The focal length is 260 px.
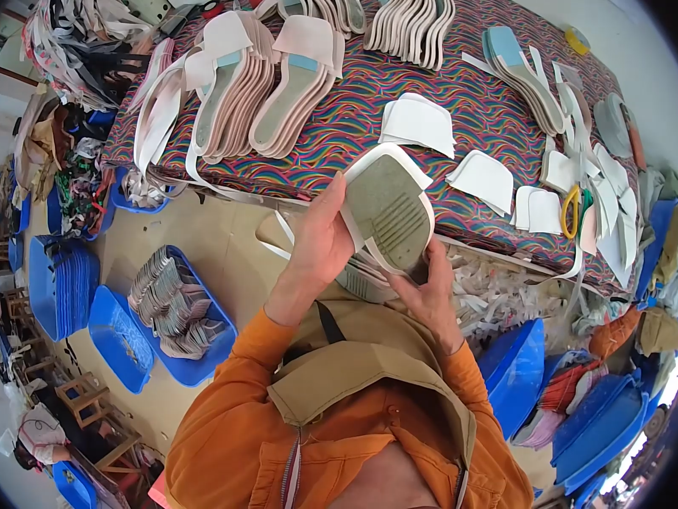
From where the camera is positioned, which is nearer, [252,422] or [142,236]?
[252,422]

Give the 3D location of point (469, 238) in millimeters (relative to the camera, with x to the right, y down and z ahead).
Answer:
(245, -29, 443)

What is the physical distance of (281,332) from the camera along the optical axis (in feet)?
1.106

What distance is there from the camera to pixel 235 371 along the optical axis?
0.300 meters

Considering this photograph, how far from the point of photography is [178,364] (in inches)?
42.94

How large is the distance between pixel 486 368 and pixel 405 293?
2.628ft

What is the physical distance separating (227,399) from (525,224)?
0.519 m

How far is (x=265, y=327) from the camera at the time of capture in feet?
1.093

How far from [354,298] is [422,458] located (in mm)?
355

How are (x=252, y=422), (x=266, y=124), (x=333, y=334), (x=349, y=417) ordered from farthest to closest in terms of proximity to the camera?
(x=333, y=334) > (x=266, y=124) > (x=349, y=417) > (x=252, y=422)

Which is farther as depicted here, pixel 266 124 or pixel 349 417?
pixel 266 124

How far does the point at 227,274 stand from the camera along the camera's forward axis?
3.792 ft

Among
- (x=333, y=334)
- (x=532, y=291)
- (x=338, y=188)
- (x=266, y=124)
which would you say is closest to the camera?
(x=338, y=188)

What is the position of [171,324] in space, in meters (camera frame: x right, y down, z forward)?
(-0.725, 0.308, 0.936)

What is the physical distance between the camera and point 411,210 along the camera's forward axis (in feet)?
0.856

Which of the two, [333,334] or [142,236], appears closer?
[333,334]

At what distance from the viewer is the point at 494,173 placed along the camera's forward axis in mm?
368

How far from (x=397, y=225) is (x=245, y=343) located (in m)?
0.267

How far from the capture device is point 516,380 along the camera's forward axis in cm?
102.9

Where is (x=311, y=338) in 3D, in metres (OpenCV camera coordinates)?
(-0.043, 0.135, 0.401)

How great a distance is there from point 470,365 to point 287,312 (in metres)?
0.302

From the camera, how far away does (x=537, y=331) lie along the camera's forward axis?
0.909 metres

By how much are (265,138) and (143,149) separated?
29.8cm
